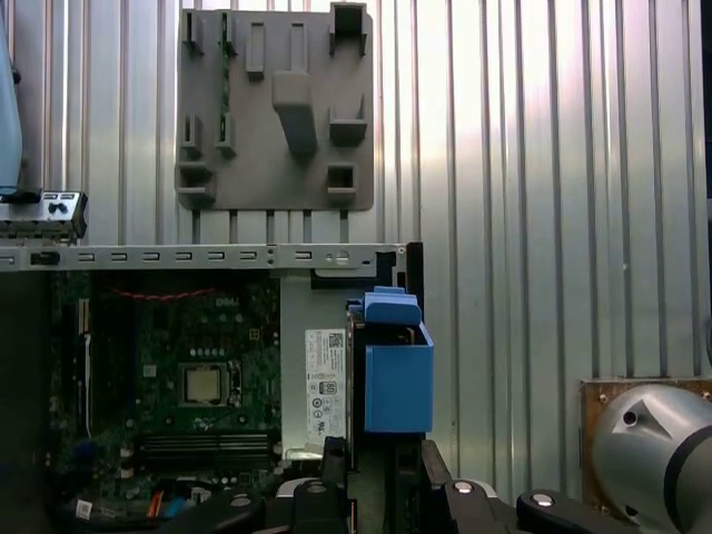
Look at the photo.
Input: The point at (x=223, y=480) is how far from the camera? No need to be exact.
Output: 43 centimeters
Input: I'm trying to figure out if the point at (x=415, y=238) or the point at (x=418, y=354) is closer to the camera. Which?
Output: The point at (x=418, y=354)
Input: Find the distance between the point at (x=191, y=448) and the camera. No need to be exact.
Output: 44 centimeters
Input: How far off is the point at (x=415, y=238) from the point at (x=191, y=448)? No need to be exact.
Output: 32 centimeters
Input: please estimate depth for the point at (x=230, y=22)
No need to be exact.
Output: 45 centimeters
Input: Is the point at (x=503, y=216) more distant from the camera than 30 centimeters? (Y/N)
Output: Y
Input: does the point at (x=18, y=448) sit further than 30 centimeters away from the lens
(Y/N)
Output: Y
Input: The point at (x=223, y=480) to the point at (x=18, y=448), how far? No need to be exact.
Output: 19 centimeters
